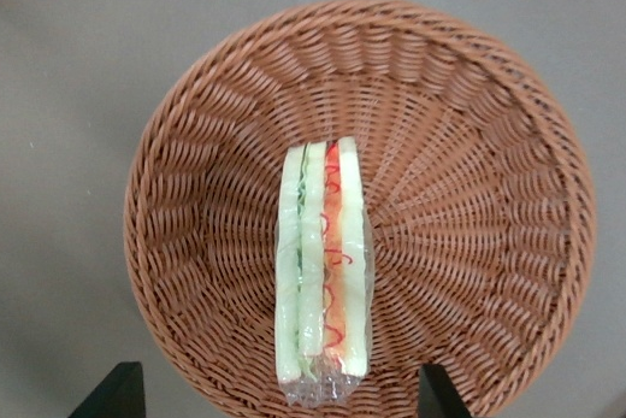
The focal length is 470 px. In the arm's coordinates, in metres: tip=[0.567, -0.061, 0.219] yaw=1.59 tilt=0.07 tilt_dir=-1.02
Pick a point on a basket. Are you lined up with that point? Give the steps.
Basket: at (476, 175)
Where the gripper would land: (306, 286)
Gap right in the image ≈ 0.111 m
Gap up in the image ≈ 0.048 m
Image right, in the arm's axes = (cos(yaw), sin(yaw)) = (cos(1.59), sin(1.59)) = (-0.019, 1.000)
Image up, in the arm's axes = (-sin(yaw), cos(yaw)) = (-1.000, -0.019)
Move = gap right × image right + gap up × image up = 0.111 × (-0.019, 1.000) + 0.048 × (-1.000, -0.019) = (-0.050, 0.110) m
Goal = tip + move = (0.567, -0.061) + (-0.050, 0.110) = (0.517, 0.049) m
Length of the move = √((-0.050)² + 0.110²) = 0.121 m
Lined up (within 0.02 m)? 0.121 ≥ 0.02, so no
